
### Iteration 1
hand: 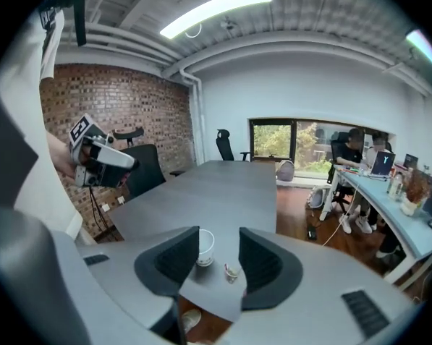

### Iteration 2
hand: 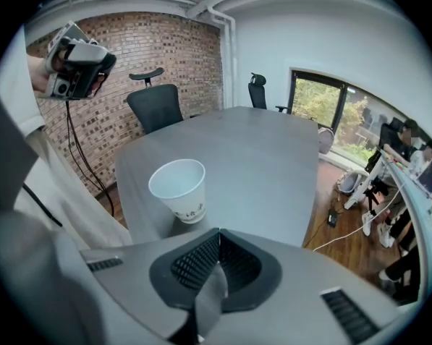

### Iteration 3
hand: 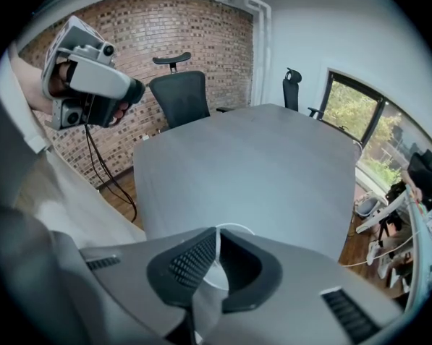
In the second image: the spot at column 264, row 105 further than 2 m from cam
no
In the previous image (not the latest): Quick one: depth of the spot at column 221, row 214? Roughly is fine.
0.2 m
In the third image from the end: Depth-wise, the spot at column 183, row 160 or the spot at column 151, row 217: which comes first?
the spot at column 151, row 217
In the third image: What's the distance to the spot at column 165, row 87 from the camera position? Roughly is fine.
0.7 m
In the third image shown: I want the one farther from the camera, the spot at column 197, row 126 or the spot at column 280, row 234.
the spot at column 197, row 126
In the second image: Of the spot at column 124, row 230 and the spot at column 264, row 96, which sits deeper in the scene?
the spot at column 264, row 96
